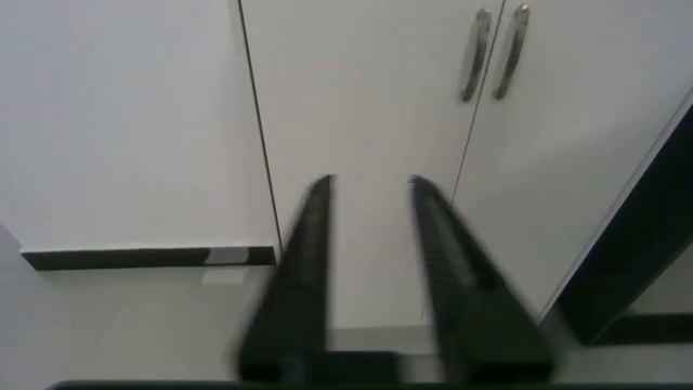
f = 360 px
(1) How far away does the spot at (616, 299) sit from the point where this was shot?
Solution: 17.4 inches.
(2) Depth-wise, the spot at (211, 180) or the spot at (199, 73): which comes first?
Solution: That's the spot at (199, 73).
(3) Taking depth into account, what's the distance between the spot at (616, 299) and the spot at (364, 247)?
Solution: The distance is about 13.0 inches.
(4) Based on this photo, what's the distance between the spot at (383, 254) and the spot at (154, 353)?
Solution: Just about 12.8 inches.
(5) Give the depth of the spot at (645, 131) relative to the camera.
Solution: It's about 13.6 inches away.
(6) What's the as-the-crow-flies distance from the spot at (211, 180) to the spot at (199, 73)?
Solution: My estimate is 6.9 inches.
